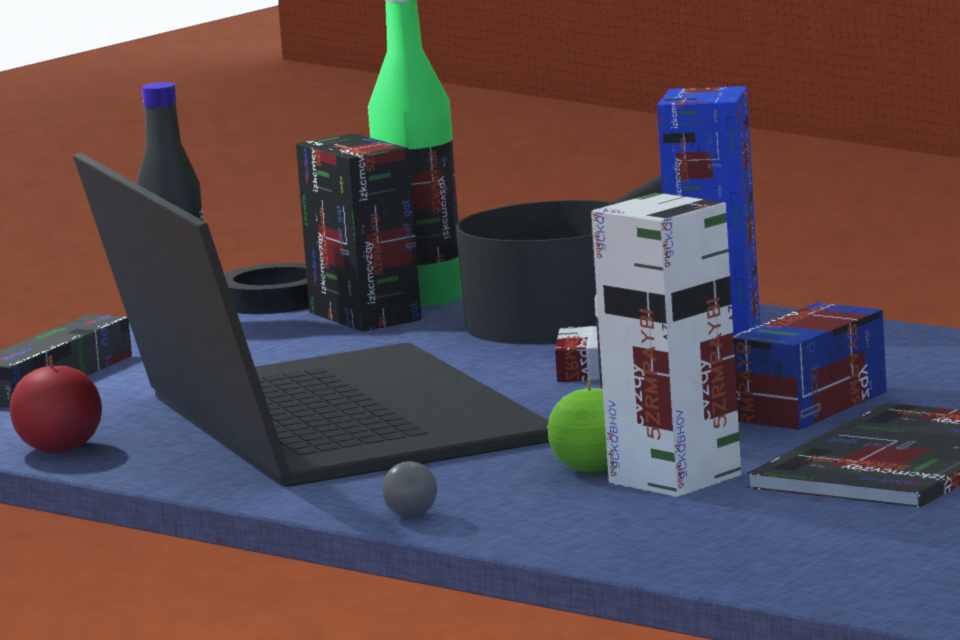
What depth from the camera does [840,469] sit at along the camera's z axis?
320.7cm

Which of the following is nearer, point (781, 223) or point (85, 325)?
point (85, 325)

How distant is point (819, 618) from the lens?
288.8cm

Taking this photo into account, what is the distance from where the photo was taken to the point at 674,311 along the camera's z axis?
317.8 cm

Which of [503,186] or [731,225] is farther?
[503,186]

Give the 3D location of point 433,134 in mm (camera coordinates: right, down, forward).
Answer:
(-43, -171, 3860)

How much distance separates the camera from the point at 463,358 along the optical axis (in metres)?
3.686

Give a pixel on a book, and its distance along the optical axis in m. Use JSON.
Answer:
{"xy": [874, 458], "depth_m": 3.230}

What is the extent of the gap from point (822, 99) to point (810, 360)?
4405mm

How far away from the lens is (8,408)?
11.893ft

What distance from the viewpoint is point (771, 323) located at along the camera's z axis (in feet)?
11.261

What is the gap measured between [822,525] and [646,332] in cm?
21.0

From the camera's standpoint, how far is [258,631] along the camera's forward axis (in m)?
5.041

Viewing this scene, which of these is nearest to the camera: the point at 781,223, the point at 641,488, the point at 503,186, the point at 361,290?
the point at 641,488

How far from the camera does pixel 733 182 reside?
3640 mm

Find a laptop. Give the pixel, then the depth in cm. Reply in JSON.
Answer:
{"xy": [303, 396], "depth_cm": 354.1}

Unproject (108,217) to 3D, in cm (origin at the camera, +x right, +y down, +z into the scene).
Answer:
(-31.4, -8.7, 352.8)

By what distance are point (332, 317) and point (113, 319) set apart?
0.706ft

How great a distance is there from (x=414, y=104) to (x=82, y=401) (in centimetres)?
55.6
